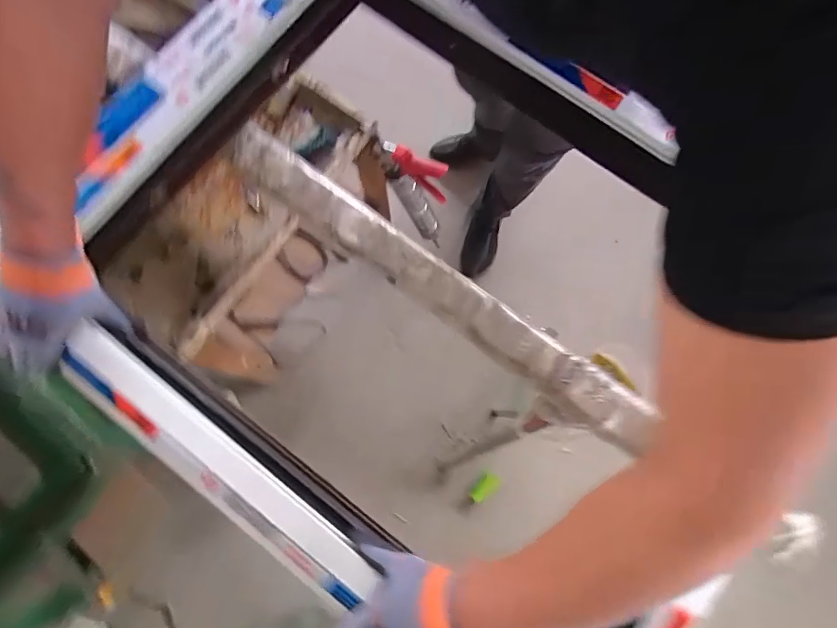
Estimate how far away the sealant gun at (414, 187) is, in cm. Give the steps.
Edge pixels: (383, 141), (437, 246)
Actual size ≈ 24.4 cm
Size in pixels = √((437 − 383)² + (246 − 141)²) = 118 px
Focal length ≈ 450 px
Distance from the camera = focal length × actual size / size in pixels = 450 × 24.4 / 118 = 93.1 cm
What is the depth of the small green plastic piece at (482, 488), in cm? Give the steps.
Edge pixels: (470, 501), (497, 475)
Actual size ≈ 10.0 cm
Size in pixels = √((497 − 470)² + (501 − 475)²) = 37 px
Distance from the camera = focal length × actual size / size in pixels = 450 × 10.0 / 37 = 121.6 cm
